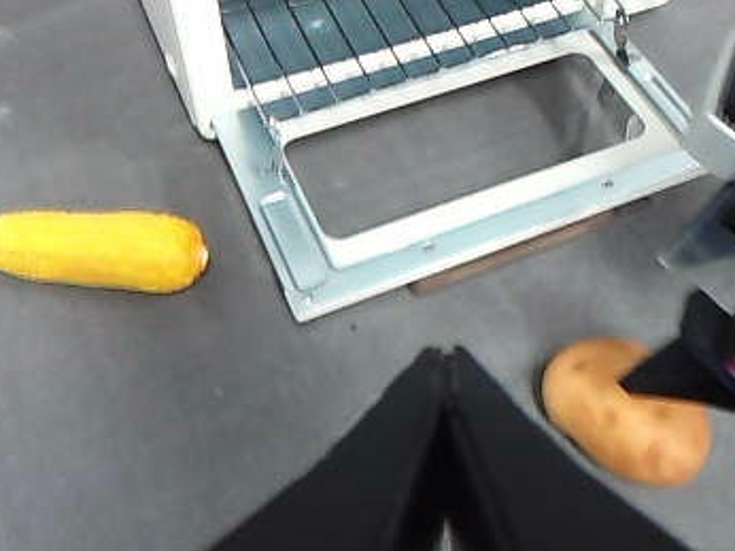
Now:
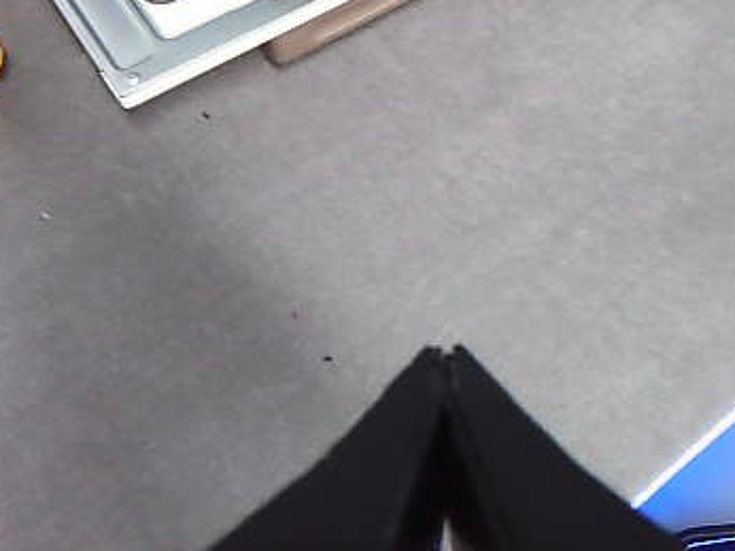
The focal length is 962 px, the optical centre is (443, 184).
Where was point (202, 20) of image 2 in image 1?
[366, 257]
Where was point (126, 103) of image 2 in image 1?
[299, 317]
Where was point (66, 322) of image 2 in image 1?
[221, 485]
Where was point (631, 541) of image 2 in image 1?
on the gripper
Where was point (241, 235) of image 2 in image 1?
hidden
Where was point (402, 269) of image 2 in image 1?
hidden
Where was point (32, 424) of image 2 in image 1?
out of view
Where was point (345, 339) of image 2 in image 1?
hidden
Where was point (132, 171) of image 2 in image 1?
[289, 366]
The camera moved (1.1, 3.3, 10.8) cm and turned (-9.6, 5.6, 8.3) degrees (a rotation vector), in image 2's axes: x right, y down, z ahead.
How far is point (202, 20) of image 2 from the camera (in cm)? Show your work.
Match in image 1: (366, 257)
Lens distortion: small
Without the rotation = (366, 257) rotated by (9.6, -5.6, -8.3) degrees = (270, 113)
Parallax in y = 113 − 20 = 93 px
Pixels from centre = 113 − 184 = -71 px
Depth = (focal length × move down − pixels from centre × move ahead) ÷ parallax = (962 × 3.3 − (-71) × 10.8) ÷ 93 = (3174.6 − (-766.8)) ÷ 93 = 3941.4 ÷ 93 = 42.4 cm
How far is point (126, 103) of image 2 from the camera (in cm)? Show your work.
Match in image 1: (299, 317)
Lens distortion: small
Without the rotation = (299, 317) rotated by (9.6, -5.6, -8.3) degrees = (213, 183)
Parallax in x = 213 − 126 = 87 px
Pixels from centre = 213 − 443 = -230 px
Depth = (focal length × move right − pixels from centre × move ahead) ÷ parallax = (962 × 1.1 − (-230) × 10.8) ÷ 87 = (1058.2 − (-2484)) ÷ 87 = 3542.2 ÷ 87 = 40.7 cm
